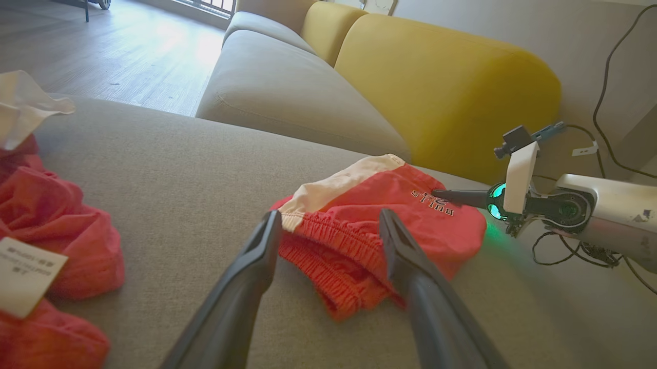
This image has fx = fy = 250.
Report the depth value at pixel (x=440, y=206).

12.4in

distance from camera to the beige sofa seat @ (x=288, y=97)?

24.8in

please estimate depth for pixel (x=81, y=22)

59.7in

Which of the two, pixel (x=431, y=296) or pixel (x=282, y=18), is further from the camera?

pixel (x=282, y=18)

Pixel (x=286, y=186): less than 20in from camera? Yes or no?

yes

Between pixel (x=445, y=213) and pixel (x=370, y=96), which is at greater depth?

pixel (x=370, y=96)

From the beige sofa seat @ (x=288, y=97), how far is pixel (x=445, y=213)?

18.7in

